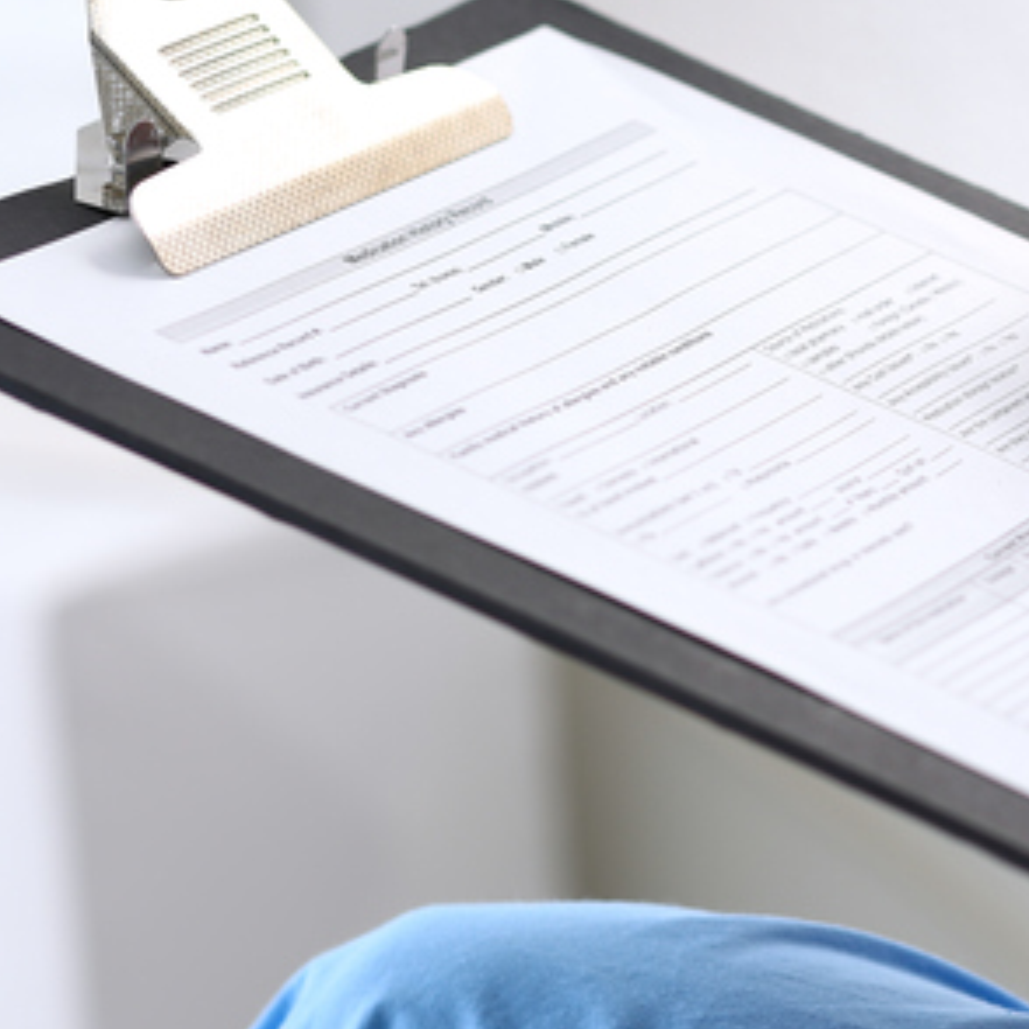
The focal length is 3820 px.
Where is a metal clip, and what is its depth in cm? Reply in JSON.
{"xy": [243, 103], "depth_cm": 61.4}
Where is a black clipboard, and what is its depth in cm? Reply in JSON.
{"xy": [852, 743], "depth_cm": 51.4}
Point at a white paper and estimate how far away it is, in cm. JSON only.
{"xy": [953, 495], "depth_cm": 56.8}
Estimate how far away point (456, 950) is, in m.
0.65
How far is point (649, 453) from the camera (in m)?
0.56
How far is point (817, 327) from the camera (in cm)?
60.2
